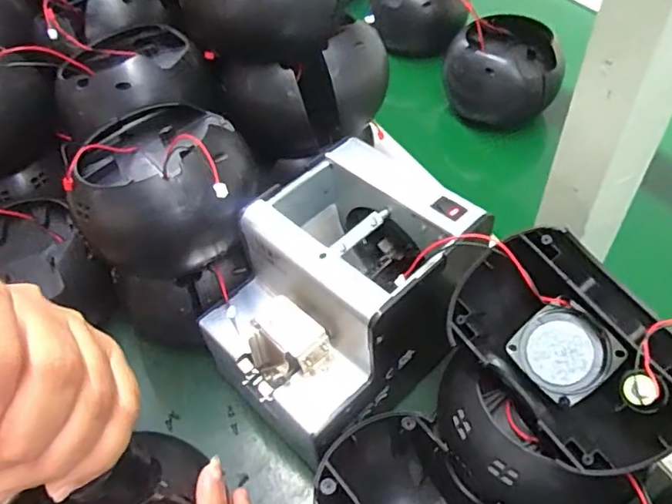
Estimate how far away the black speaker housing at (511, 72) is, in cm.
64.8
